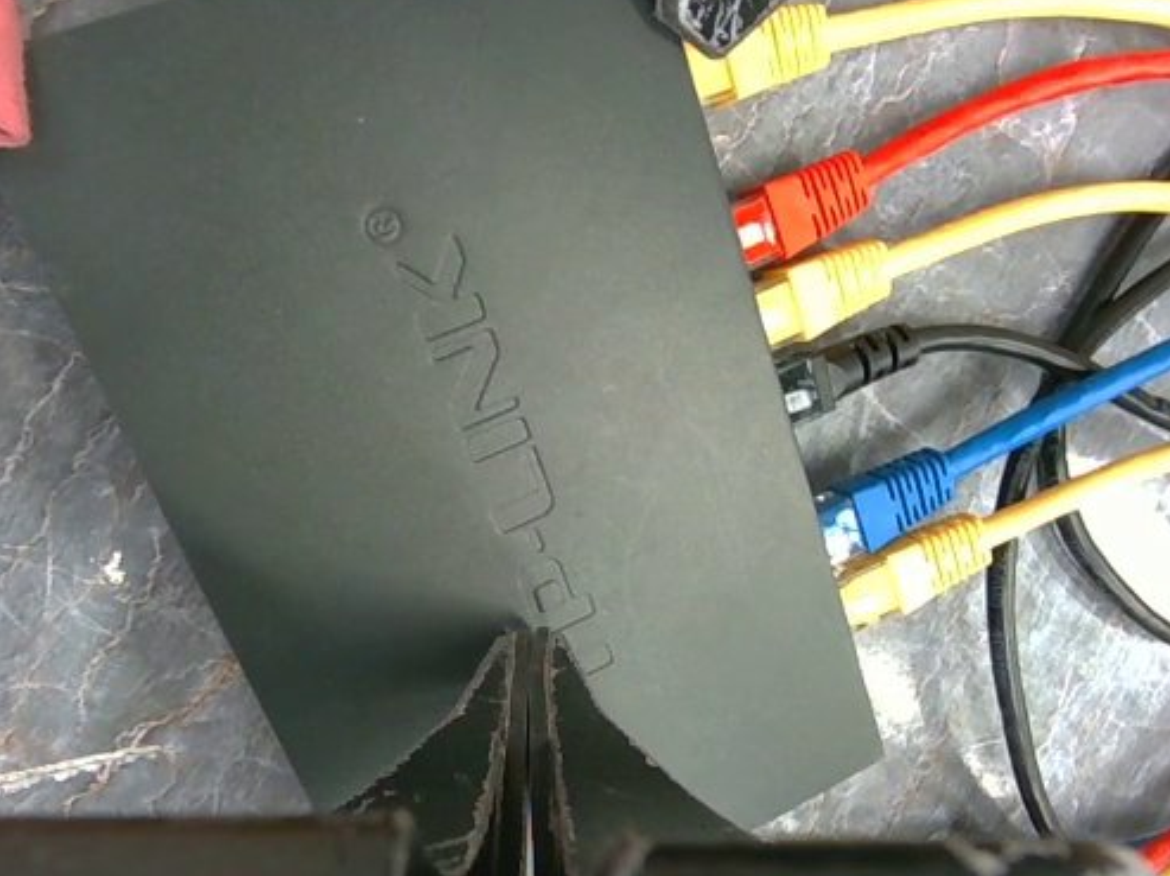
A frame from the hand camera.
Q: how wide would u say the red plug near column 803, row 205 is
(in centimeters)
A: 1.3 cm
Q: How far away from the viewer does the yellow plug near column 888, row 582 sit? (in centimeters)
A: 18.0 cm
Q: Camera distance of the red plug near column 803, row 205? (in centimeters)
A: 16.2 cm
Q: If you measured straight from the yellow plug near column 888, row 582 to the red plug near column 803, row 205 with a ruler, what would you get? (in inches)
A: 2.9 in
